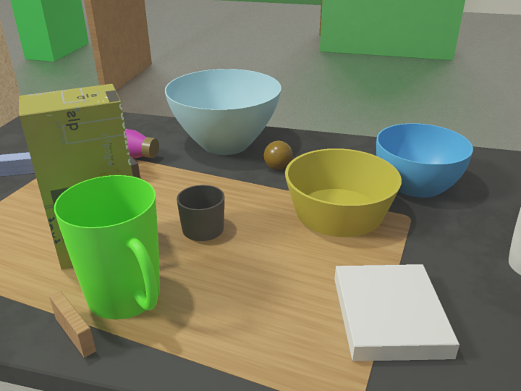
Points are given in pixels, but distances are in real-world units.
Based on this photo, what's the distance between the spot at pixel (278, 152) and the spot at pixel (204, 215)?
189 millimeters
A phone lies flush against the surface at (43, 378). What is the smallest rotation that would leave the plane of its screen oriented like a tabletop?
90 degrees
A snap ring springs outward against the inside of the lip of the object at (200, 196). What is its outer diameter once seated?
53 millimeters
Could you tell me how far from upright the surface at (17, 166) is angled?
0 degrees
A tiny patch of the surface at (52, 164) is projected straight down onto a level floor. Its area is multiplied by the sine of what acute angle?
0 degrees
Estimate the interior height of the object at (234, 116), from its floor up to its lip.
90 millimeters
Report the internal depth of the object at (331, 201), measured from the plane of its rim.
53 millimeters
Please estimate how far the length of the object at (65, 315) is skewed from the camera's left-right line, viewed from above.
49 degrees
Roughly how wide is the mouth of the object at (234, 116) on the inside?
174 millimeters
